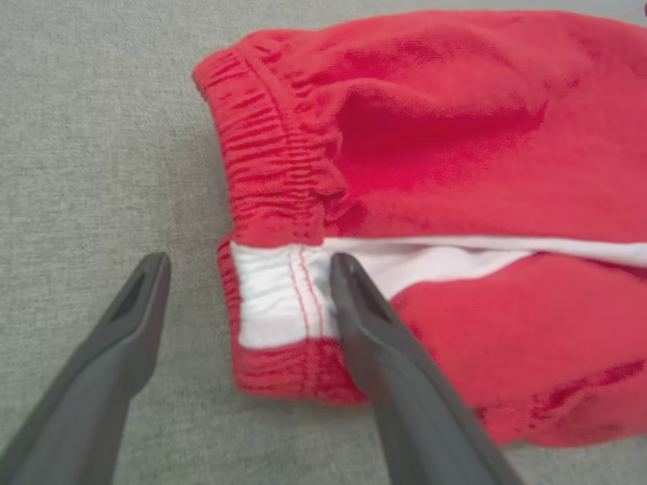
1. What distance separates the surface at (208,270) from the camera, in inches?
5.3
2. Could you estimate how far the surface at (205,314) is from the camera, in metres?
0.126
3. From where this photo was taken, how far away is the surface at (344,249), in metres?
0.116
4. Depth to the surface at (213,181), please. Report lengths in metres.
0.153
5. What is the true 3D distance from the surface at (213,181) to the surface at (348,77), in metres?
0.065
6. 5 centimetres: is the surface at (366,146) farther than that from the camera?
yes
